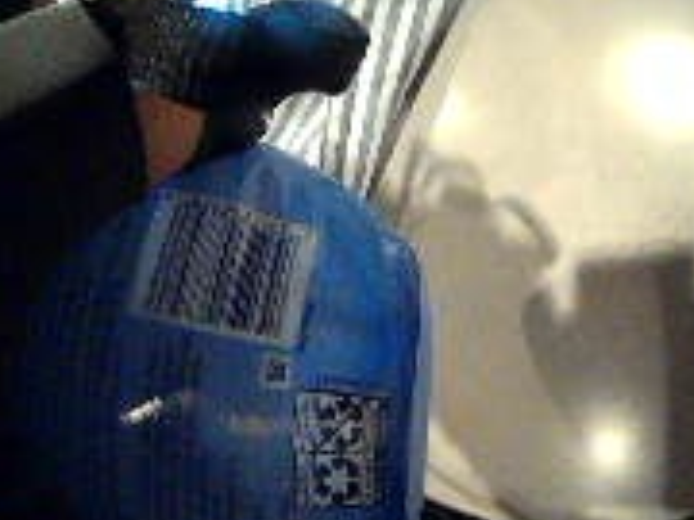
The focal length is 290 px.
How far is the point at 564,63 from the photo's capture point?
68 mm

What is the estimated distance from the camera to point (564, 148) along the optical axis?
0.250ft

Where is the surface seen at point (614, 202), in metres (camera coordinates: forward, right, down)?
(0.067, 0.085, -0.020)

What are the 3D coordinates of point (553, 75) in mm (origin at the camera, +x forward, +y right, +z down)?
(72, 67, -67)

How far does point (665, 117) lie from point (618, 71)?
2.2cm

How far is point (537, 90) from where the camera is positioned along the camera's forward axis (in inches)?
3.10

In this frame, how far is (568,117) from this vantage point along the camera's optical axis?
0.07m

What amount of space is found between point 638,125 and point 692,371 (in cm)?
9.0

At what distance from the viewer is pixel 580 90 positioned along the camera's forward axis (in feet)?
0.22

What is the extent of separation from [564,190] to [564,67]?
4.5 cm

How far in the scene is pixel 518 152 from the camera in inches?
3.60

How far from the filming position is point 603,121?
63 mm

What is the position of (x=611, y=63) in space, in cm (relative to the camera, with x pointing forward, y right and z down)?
(5.4, 7.8, -6.6)

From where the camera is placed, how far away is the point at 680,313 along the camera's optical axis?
5.2cm

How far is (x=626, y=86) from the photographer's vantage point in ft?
0.17
